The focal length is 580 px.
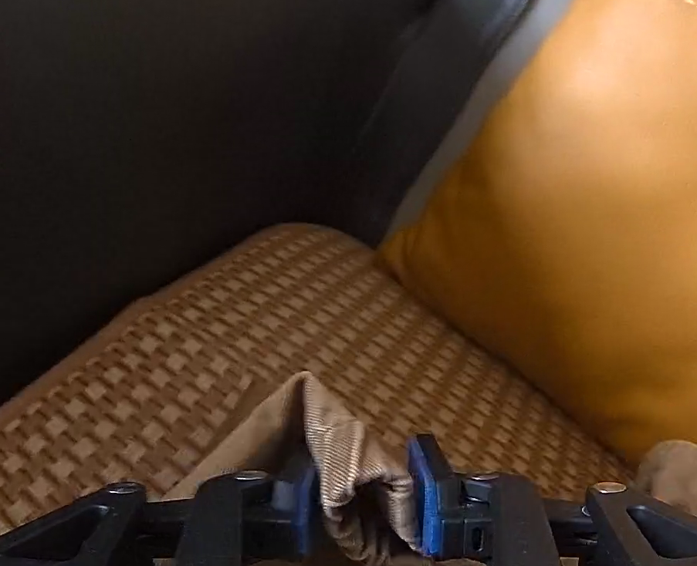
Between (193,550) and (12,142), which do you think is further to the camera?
(12,142)

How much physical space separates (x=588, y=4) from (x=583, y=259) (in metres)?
0.16

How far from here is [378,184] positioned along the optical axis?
1.465ft

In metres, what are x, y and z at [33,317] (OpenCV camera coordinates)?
(-0.161, 0.015, 0.263)

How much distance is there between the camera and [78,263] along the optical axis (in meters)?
0.28

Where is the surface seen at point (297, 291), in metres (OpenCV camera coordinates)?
(-0.035, 0.006, 0.391)

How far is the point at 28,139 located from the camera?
0.719 ft

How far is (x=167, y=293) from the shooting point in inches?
13.60

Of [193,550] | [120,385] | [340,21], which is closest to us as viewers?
[193,550]

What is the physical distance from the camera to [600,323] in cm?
32.4

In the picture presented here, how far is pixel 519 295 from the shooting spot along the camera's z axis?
356 mm

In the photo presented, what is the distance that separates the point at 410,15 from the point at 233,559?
0.44 metres

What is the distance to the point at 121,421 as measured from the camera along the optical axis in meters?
0.26

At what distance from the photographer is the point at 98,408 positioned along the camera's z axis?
264mm

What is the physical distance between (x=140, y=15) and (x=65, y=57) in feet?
0.15

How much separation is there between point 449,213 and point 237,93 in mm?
159

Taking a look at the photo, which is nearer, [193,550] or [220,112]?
[193,550]

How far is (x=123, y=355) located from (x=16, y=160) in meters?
0.12

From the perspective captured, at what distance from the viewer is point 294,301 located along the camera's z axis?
0.38 meters

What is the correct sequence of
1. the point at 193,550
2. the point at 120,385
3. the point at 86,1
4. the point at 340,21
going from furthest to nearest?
the point at 340,21, the point at 120,385, the point at 86,1, the point at 193,550

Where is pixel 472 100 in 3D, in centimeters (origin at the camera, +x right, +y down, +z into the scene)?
(9.2, -13.7, 40.9)

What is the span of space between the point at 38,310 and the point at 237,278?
14.4cm

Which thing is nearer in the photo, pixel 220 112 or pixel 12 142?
pixel 12 142
